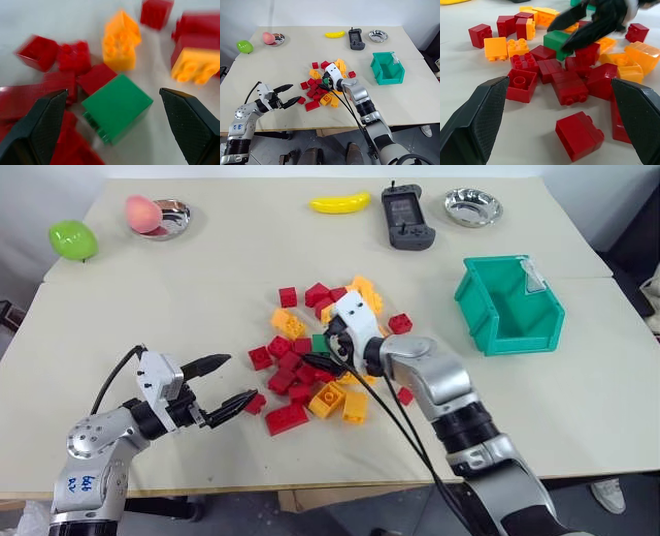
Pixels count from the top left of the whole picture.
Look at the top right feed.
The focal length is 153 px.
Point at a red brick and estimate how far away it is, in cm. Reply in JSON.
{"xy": [579, 134], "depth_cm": 13.4}
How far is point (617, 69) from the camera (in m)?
0.205
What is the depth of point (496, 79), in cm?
8.9
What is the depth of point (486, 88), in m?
0.073
